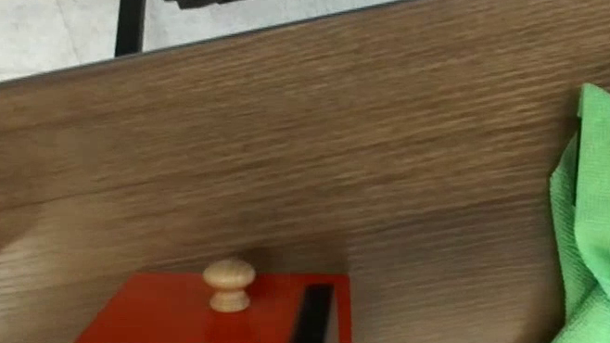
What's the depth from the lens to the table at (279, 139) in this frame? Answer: The camera is 359 millimeters from the table at (279, 139).
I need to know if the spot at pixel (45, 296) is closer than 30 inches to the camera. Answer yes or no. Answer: Yes.
